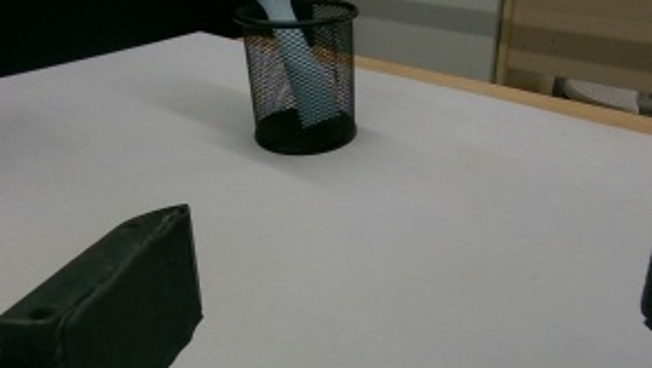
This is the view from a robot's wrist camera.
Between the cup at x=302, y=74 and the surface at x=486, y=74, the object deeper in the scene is the surface at x=486, y=74.
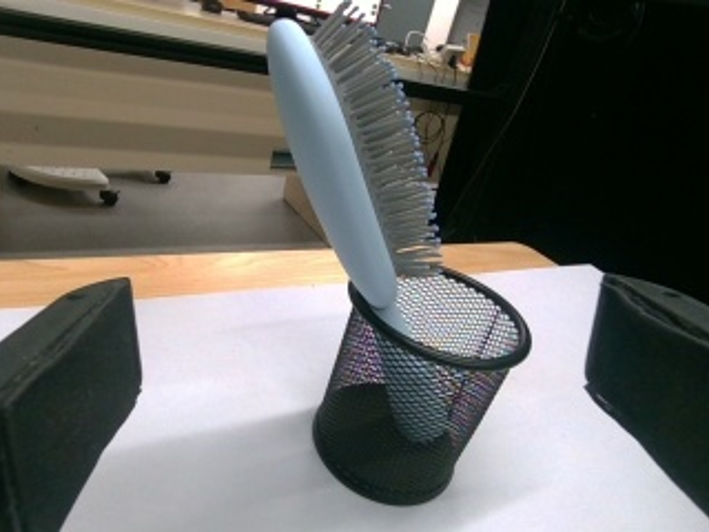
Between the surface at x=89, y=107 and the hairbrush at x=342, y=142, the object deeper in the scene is the surface at x=89, y=107.
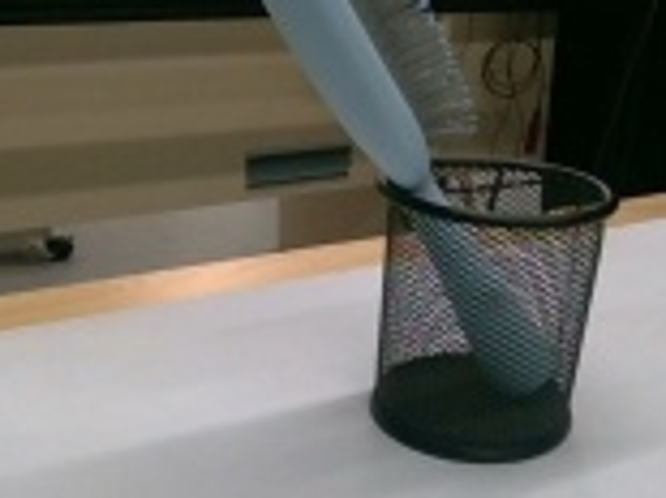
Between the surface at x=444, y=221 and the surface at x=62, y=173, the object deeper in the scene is the surface at x=62, y=173.
